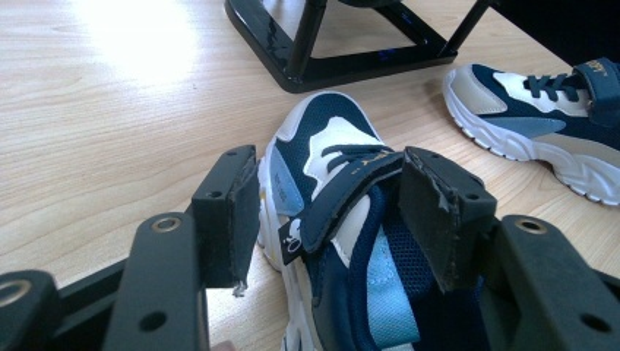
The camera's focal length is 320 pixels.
pixel x=157, y=168 camera depth (m): 0.202
pixel x=253, y=15 depth estimate (m): 0.319
viewer distance to pixel x=535, y=72 (m): 0.483
pixel x=328, y=199 vs pixel x=224, y=262 farther: pixel x=328, y=199
farther of pixel x=318, y=211 and pixel x=215, y=293: pixel x=215, y=293
dist pixel x=535, y=72 to pixel x=215, y=293 (m): 0.552
